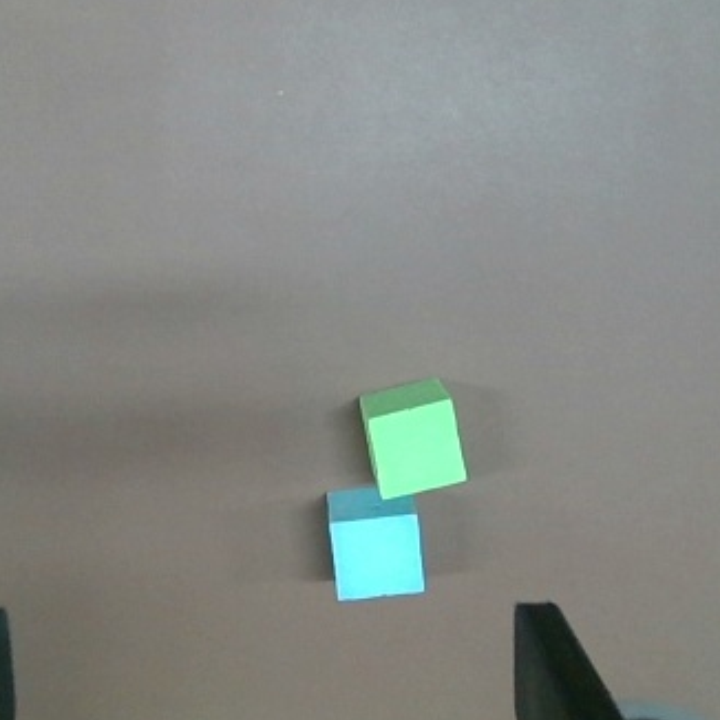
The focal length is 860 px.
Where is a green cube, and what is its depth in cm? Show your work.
Position in the image: (411, 425)
Edge pixels: (402, 385), (423, 491)
Size in pixels = sqrt((423 - 402)**2 + (491 - 385)**2) = 108 px
Physical size ~ 7.5 cm
Distance from the camera = focal length * physical size / size in pixels = 860 * 7.5 / 108 = 59.7 cm
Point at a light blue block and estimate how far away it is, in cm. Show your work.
Position in the image: (376, 555)
Edge pixels: (370, 486), (381, 594)
Size in pixels = sqrt((381 - 370)**2 + (594 - 486)**2) = 109 px
Physical size ~ 7.5 cm
Distance from the camera = focal length * physical size / size in pixels = 860 * 7.5 / 109 = 59.2 cm
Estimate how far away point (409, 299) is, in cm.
61.6
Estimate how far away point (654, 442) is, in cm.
63.9
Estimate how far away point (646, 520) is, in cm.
64.9
